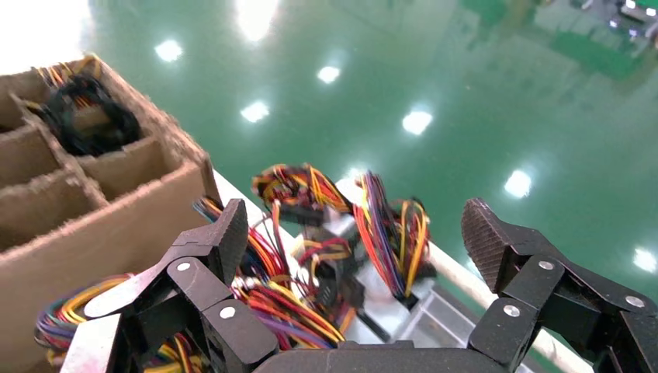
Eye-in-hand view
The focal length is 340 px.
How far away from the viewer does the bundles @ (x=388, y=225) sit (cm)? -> 33.0 centimeters.
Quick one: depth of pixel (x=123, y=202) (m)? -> 0.309 meters.
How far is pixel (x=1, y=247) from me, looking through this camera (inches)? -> 13.4 inches.
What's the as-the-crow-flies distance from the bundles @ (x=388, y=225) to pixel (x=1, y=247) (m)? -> 0.391 meters.
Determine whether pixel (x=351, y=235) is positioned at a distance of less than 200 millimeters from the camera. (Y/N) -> N.
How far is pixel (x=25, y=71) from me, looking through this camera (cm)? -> 40.6 centimeters.
